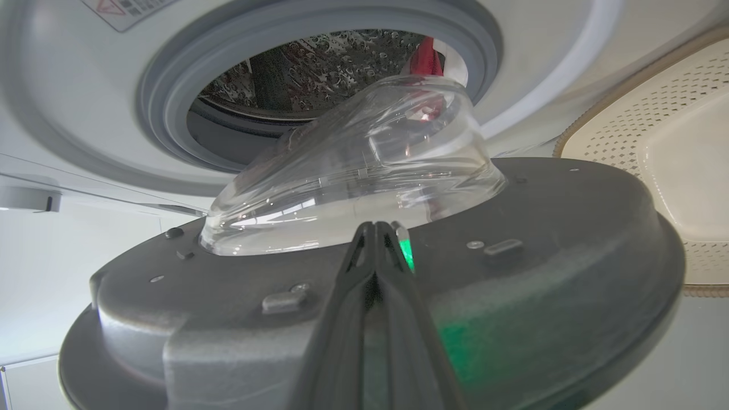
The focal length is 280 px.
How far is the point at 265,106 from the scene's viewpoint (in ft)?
1.246

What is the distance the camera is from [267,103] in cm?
38.5

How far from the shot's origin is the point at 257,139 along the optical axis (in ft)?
1.112

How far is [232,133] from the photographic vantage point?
1.014 feet

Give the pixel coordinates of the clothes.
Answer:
(425, 57)

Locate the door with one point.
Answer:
[512, 228]
